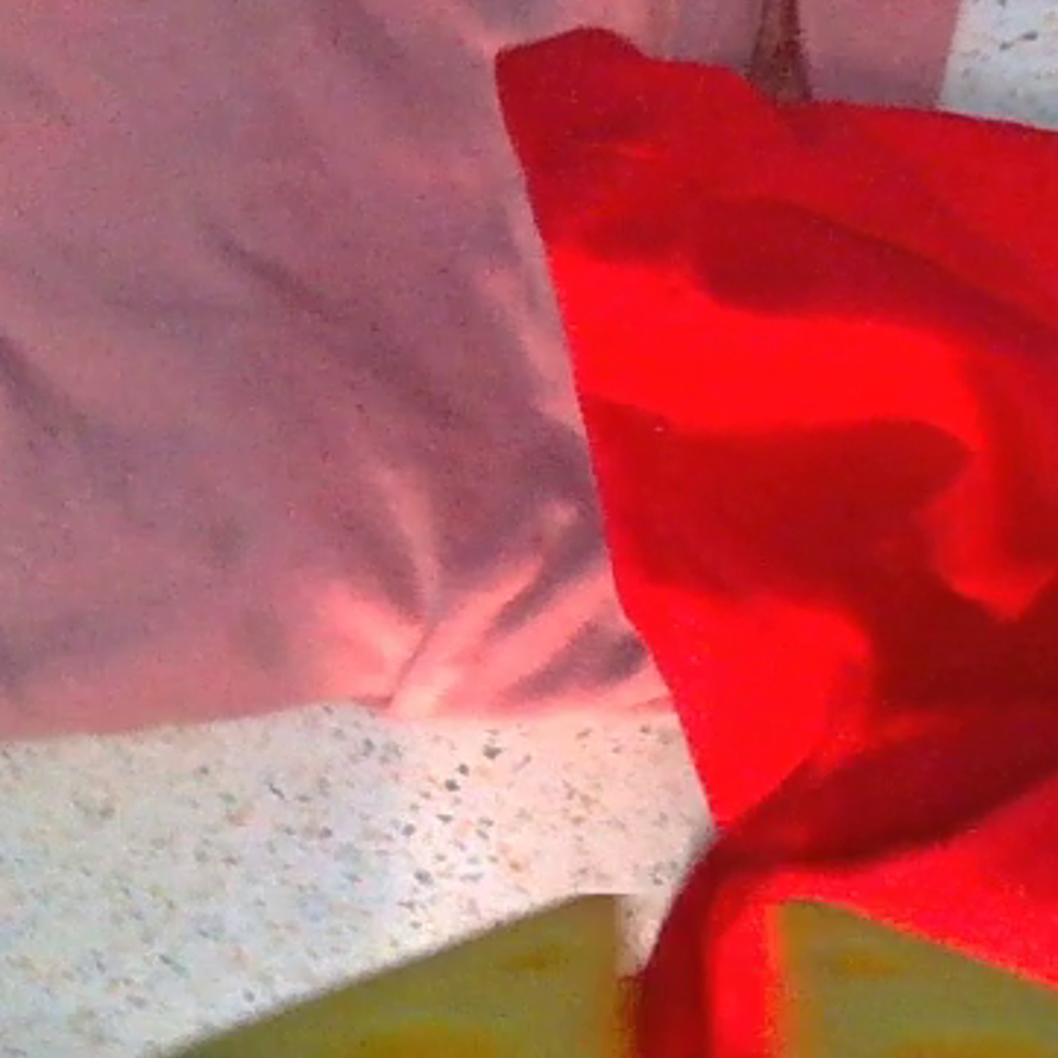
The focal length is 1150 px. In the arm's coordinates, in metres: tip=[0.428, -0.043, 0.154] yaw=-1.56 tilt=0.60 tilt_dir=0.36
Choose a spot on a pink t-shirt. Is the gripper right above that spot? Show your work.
Pink t-shirt: at (186, 282)
Going straight down, the gripper lands at: (840, 800)
Gap right in the image ≈ -0.137 m
Gap up in the image ≈ 0.101 m
Image right, in the arm's axes = (cos(yaw), sin(yaw)) = (cos(-1.56), sin(-1.56)) = (0.011, -1.000)
Image up, in the arm's axes = (-sin(yaw), cos(yaw)) = (1.000, 0.011)
Move = gap right × image right + gap up × image up = -0.137 × (0.011, -1.000) + 0.101 × (1.000, 0.011) = (0.099, 0.138) m
New position = tip + move = (0.428, -0.043) + (0.099, 0.138) = (0.527, 0.095) m
Distance to move = √(0.099² + 0.138²) = 0.170 m
Lined up (within 0.02 m)? 0.170 ≥ 0.02, so no
